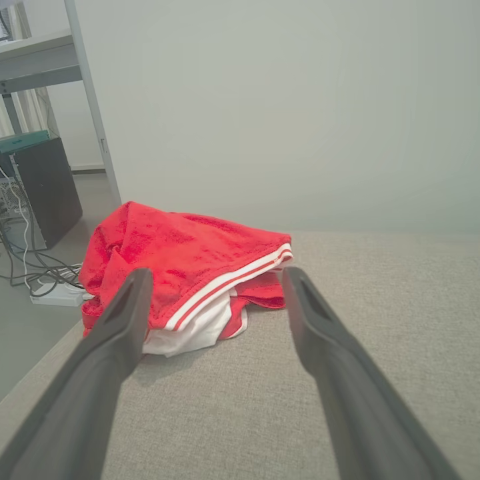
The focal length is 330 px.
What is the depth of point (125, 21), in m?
0.663
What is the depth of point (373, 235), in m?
0.458
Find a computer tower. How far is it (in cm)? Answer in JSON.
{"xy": [37, 169], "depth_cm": 135.1}
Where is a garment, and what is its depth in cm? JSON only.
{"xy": [211, 257], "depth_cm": 30.2}
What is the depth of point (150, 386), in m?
0.265
